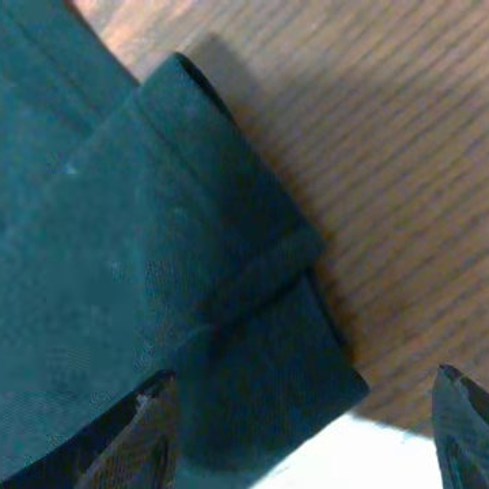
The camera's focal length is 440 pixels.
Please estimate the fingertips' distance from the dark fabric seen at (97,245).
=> 7.9 centimetres
